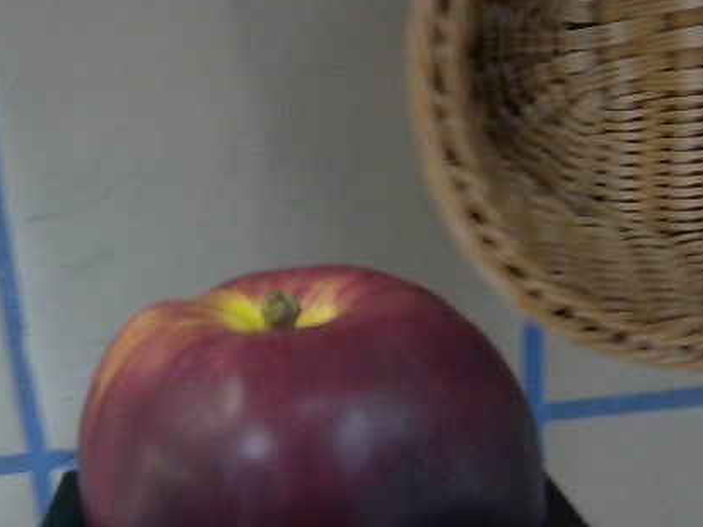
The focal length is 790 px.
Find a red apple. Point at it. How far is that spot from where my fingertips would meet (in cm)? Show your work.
Where the fingertips would meet: pixel (300, 504), depth ≈ 16.0 cm
Red apple: pixel (307, 442), depth ≈ 11.7 cm
Forward = object depth − fingertip depth = 11.7 − 16.0 = -4.3 cm
Right of the fingertips ≈ -0.2 cm
Down from the fingertips ≈ -2.5 cm
Distance = √(forward² + right² + down²) = √((-4.3)² + (-0.2)² + (-2.5)²) = 5.0 cm
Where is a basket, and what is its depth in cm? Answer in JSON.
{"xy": [596, 24], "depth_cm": 32.8}
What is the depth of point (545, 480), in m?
0.139
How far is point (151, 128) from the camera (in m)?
0.343
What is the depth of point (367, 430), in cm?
11.9
